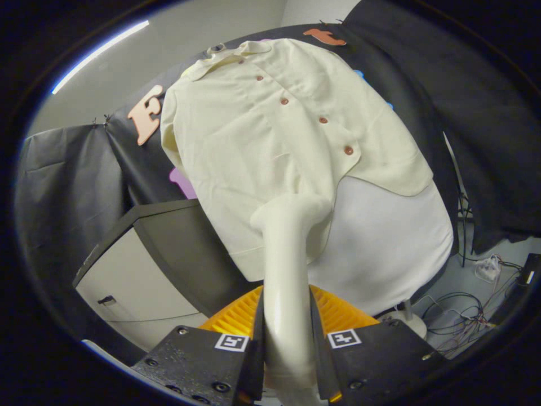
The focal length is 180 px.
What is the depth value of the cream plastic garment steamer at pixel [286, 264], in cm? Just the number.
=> 12.7
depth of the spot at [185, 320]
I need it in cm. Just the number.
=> 18.4
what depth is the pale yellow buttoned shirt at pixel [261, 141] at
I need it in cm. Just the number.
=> 28.6
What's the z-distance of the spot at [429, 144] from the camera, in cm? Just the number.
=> 52.8
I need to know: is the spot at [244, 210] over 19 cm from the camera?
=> Yes
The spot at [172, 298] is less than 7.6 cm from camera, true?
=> No
